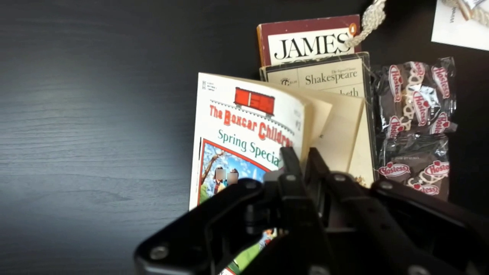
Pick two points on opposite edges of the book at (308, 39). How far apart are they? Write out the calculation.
Real span ≈ 10.2 cm
Edges: (258, 45), (354, 35)
Apparent span = sqrt((354 - 258)^2 + (45 - 35)^2) = 97 px
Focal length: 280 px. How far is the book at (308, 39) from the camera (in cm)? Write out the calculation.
Distance = focal length * real span / apparent span = 280 * 10.2 / 97 = 29.4 cm
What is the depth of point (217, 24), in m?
0.276
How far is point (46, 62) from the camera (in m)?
0.253
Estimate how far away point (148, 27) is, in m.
0.265
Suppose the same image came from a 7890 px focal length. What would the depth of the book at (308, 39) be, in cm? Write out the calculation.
Distance = focal length * real span / apparent span = 7890 * 10.2 / 97 = 829.7 cm
